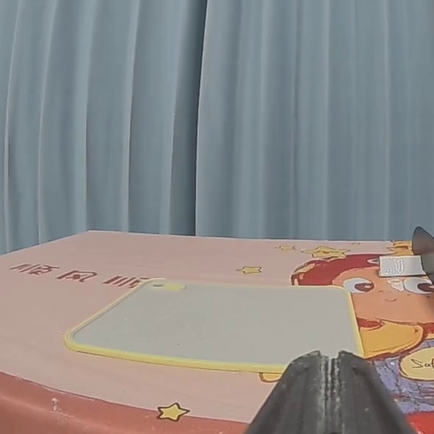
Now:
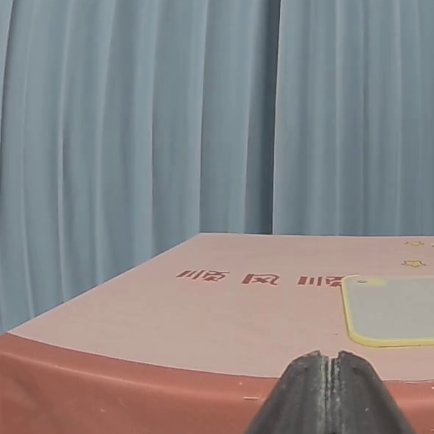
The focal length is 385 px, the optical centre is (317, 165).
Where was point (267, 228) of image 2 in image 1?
[193, 227]
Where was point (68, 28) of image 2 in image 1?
[15, 29]
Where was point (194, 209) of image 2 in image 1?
[125, 207]
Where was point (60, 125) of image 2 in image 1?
[6, 123]
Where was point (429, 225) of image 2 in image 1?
[359, 228]
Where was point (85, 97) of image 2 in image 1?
[28, 96]
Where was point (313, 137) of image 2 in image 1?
[239, 135]
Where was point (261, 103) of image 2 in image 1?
[187, 100]
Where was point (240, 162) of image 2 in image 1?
[165, 160]
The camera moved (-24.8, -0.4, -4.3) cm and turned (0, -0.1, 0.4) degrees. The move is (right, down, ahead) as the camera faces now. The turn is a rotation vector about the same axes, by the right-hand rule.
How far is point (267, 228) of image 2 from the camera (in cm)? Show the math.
In image 1: (193, 227)
Lens distortion: too large to triangulate
Depth by eye ~ 130.7 cm
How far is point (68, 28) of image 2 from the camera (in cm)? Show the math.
In image 1: (15, 29)
Lens distortion: too large to triangulate
Depth by eye ~ 132.9 cm
